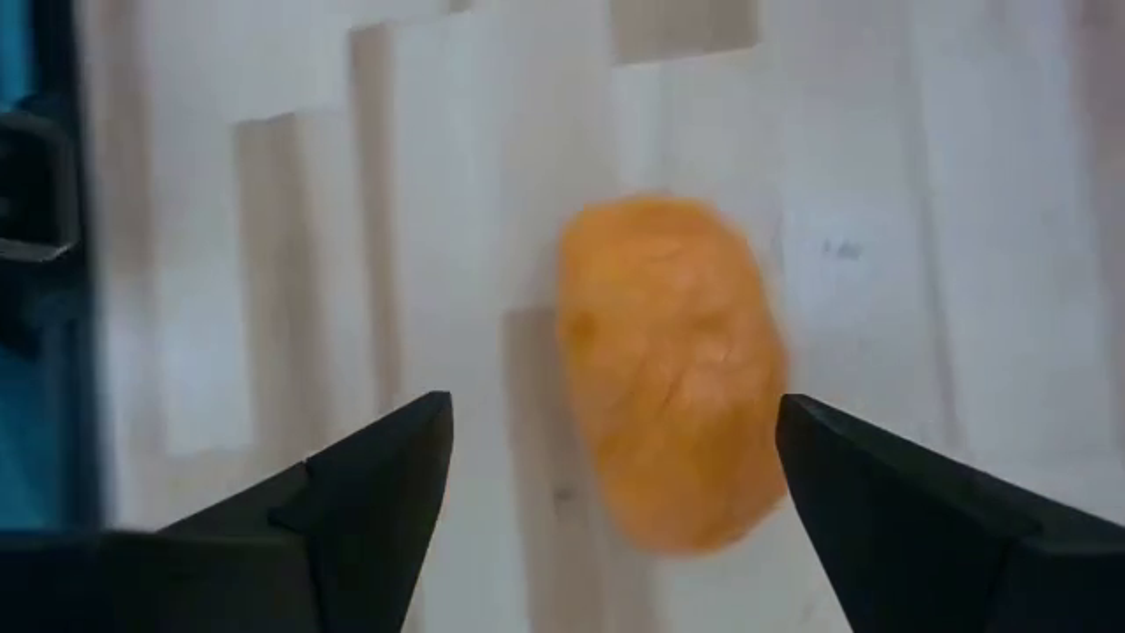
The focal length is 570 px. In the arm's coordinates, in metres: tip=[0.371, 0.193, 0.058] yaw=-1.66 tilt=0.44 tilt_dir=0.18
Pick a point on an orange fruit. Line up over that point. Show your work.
Orange fruit: at (674, 368)
Where the gripper would land: (621, 407)
Gap right in the picture ≈ 0.012 m
Gap up in the picture ≈ 0.009 m
Picture right, in the arm's axes = (cos(yaw), sin(yaw)) = (cos(-1.66), sin(-1.66)) = (-0.089, -0.996)
Picture up, in the arm's axes = (-sin(yaw), cos(yaw)) = (0.996, -0.089)
Move = gap right × picture right + gap up × picture up = 0.012 × (-0.089, -0.996) + 0.009 × (0.996, -0.089) = (0.008, -0.013) m
Goal = tip + move = (0.371, 0.193) + (0.008, -0.013) = (0.379, 0.180) m
Distance to move = √(0.008² + (-0.013)²) = 0.015 m
Already lined up (within 0.02 m)? 0.015 < 0.02, so yes
